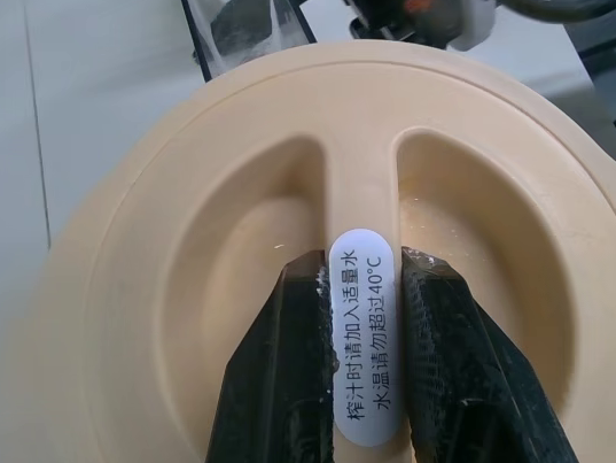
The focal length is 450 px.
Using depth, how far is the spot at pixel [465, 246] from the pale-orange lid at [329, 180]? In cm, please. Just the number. 3.8
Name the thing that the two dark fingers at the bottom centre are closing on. the raised handle bar of a lid
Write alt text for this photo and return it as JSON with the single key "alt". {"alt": "Two black gripper fingers around the central handle of a round, pale orange lid with a white label in Chinese"}
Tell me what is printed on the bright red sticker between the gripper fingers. The sticker is white, not red, and its Chinese text says to add a suitable amount of water when juicing and to keep the water at no more than 40°C.
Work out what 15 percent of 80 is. 15 percent of 80 is 12.
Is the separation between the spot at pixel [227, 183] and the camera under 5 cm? no
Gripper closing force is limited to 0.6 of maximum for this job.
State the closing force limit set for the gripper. 0.6 of maximum
